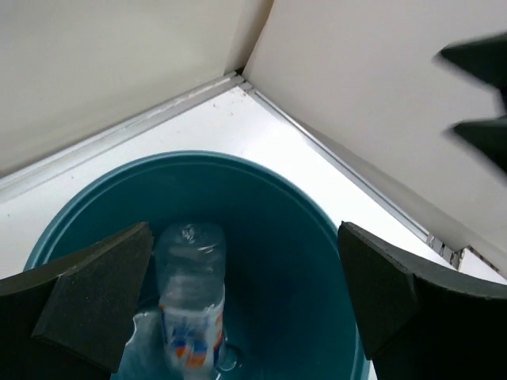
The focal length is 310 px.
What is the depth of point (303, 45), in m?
0.740
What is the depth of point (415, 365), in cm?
7.9
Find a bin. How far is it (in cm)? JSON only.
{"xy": [289, 322], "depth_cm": 33.9}
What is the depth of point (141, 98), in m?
0.628
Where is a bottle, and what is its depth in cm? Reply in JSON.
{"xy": [191, 248], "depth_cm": 32.0}
